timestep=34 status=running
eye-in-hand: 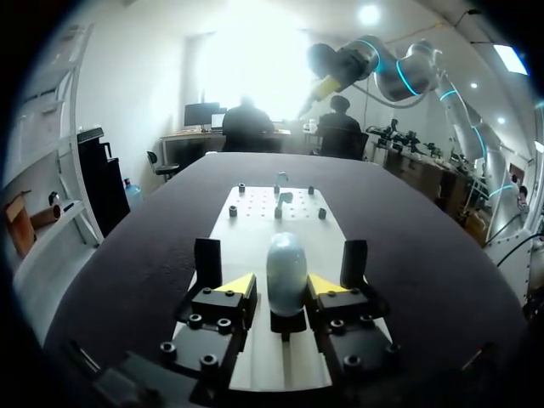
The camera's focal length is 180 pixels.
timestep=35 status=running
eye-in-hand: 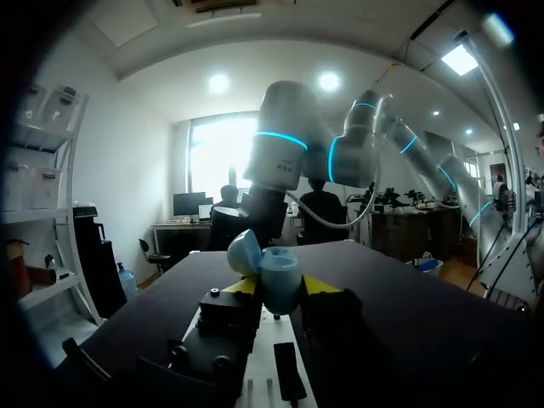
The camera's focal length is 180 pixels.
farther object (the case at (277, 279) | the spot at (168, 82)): The spot at (168, 82).
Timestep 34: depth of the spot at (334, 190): 35.2cm.
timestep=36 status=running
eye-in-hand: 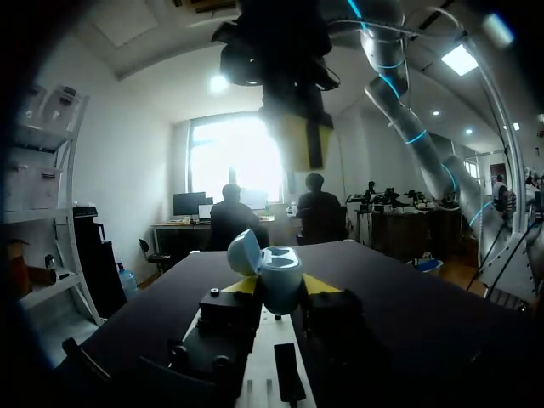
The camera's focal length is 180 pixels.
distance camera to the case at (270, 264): 10.4cm.
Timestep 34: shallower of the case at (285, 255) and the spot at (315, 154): The case at (285, 255).
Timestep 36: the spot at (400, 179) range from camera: 274.0cm.
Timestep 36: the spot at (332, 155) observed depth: 301.0cm.
